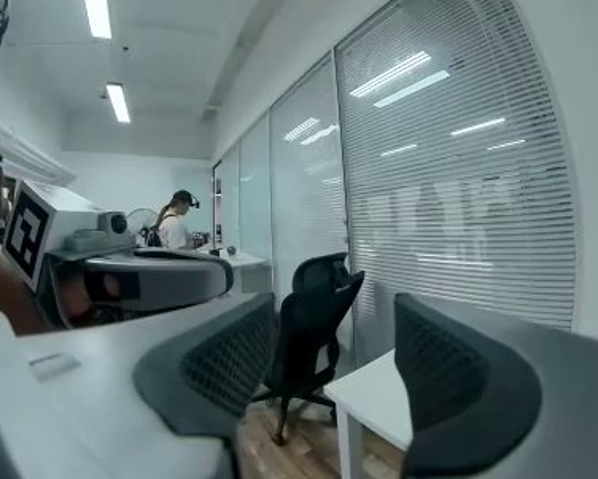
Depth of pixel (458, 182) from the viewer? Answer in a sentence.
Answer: Pixel (458, 182) lies at roughly 83.0 cm from the camera.
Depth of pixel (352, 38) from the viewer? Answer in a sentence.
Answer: Pixel (352, 38) lies at roughly 117.1 cm from the camera.
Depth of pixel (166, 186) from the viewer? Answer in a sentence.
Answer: Pixel (166, 186) lies at roughly 466.5 cm from the camera.
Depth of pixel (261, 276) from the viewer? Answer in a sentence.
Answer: Pixel (261, 276) lies at roughly 271.7 cm from the camera.
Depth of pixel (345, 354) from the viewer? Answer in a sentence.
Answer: Pixel (345, 354) lies at roughly 157.7 cm from the camera.
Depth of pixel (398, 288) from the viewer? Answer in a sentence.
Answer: Pixel (398, 288) lies at roughly 117.6 cm from the camera.
